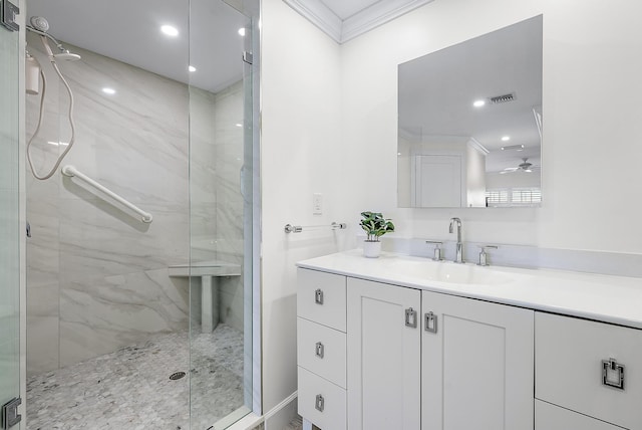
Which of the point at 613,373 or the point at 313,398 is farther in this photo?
the point at 313,398

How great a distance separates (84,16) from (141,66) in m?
0.59

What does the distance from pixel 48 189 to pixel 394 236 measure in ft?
7.66

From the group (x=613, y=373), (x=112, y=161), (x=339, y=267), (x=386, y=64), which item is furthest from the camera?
(x=112, y=161)

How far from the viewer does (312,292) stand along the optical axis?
4.13 ft

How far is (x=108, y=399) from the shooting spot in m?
1.55

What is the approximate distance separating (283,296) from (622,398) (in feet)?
4.09

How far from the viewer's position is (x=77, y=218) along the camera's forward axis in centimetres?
196

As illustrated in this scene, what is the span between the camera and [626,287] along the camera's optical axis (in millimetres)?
901

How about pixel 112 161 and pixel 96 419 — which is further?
pixel 112 161

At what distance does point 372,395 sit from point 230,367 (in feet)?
2.40

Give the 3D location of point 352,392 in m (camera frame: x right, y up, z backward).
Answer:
(0.13, -0.74, -1.12)

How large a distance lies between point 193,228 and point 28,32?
68.2 inches

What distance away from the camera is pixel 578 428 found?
689mm

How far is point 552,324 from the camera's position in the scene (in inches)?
28.5

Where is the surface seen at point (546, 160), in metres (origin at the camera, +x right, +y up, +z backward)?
(0.98, 0.24, -1.18)

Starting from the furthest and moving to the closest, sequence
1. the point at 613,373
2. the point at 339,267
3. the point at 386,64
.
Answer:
the point at 386,64 → the point at 339,267 → the point at 613,373

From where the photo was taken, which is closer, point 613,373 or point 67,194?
point 613,373

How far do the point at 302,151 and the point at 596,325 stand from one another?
137cm

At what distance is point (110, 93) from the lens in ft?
6.88

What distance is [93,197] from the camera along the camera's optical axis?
204cm

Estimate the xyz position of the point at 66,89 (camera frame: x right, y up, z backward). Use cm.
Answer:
(-179, 88, -190)

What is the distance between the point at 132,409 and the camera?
1.47 m
